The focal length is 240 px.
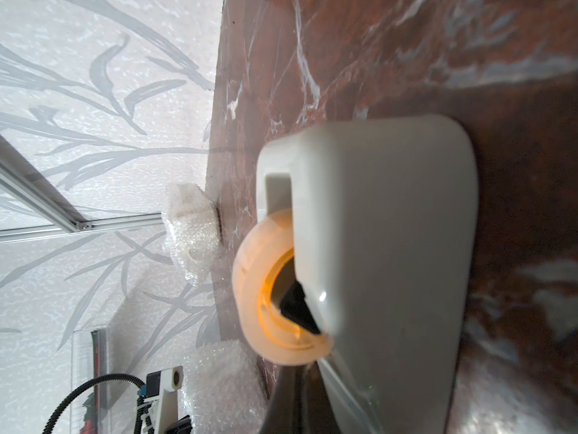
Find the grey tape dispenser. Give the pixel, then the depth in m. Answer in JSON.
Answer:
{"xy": [382, 245], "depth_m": 0.058}

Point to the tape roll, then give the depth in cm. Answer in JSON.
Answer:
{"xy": [259, 262], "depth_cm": 7.3}

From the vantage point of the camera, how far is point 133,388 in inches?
30.15

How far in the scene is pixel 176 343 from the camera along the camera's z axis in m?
0.837

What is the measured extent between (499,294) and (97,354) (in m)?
0.925

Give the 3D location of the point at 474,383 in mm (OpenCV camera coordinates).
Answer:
(59, 49, 74)

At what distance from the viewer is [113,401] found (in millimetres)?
742

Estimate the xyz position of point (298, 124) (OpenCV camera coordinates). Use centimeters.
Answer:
(0.7, -5.6, 16.0)

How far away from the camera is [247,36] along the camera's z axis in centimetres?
22.8

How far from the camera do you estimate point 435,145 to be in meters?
0.063

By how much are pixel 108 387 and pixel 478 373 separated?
997 mm

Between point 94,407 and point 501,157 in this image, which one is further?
point 94,407

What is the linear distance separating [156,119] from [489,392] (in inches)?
22.94

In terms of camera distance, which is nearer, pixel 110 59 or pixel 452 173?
pixel 452 173

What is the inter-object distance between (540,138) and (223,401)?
349mm

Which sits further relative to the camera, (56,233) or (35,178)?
(56,233)

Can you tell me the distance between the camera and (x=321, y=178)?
0.177ft

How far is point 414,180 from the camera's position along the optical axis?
0.059 m

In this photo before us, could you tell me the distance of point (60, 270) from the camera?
0.787 m
